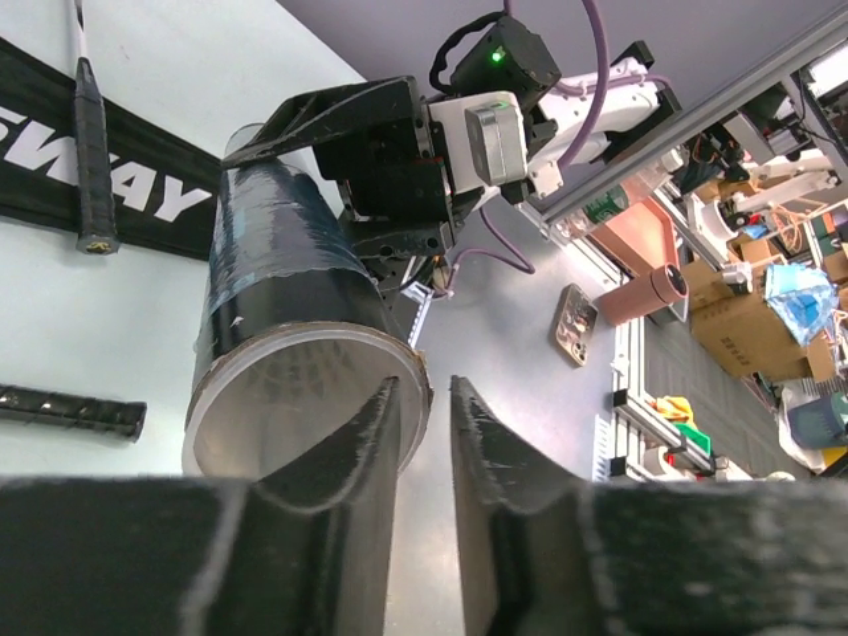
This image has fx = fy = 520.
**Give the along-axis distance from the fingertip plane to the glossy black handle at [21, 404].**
That'd be 10.0 centimetres.

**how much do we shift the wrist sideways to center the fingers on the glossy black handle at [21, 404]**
About 27.7 centimetres to the left.

